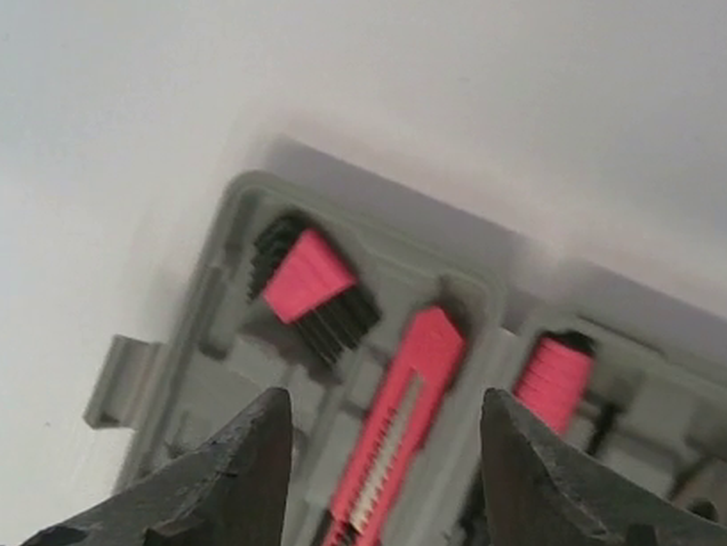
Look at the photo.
1. the camera and the red-and-black box cutter at (415, 369) more than 100mm apart? Return a boolean.
true
2. does the camera sit more than 600mm from the spot at (125, 0)
Return a boolean.
false
3. Quick one: depth of the spot at (377, 84)? (in millimeters)
293mm.
4. The spot at (148, 104) to the red-and-black box cutter at (415, 369), how far? (in millimeters)
Looks like 171mm.
5. In terms of depth, which comes first from the camera: the spot at (530, 511) or the spot at (399, 256)?
The spot at (530, 511) is closer.
6. For this image, determine the depth of the spot at (231, 214). (in millimeters)
Estimated at 287mm.
7. Please report the distance between the lens and the spot at (148, 104). (in millimeters)
322mm.
